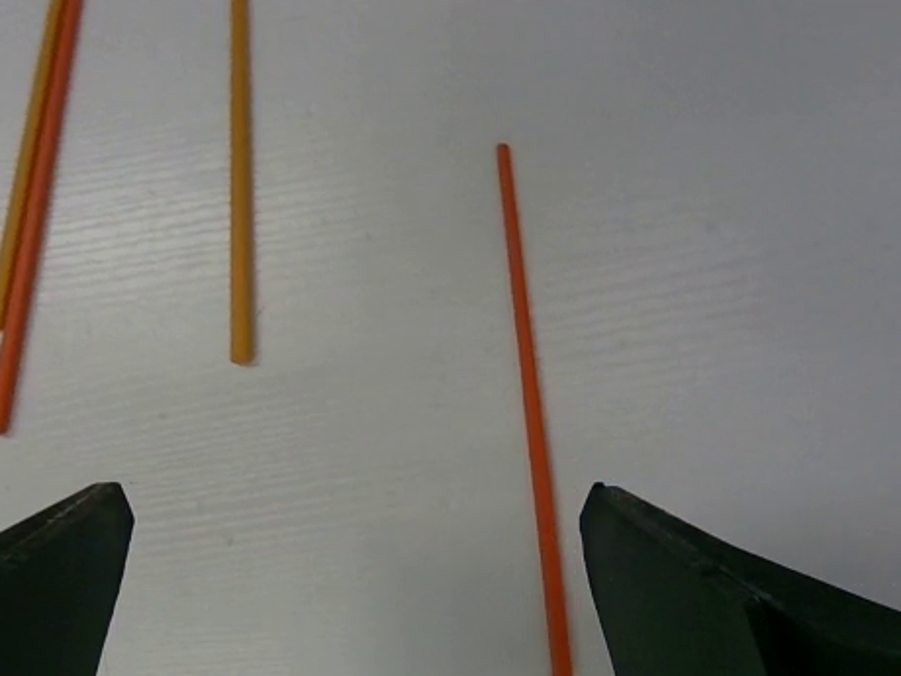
Operator: Distance of the red-orange stick at pixel (537, 437) from the lens? No need to be exact.
Robot: About 260mm from the camera.
Operator: Looking at this frame, should the TCP go left to align with the red-orange stick at pixel (537, 437)?
Robot: No.
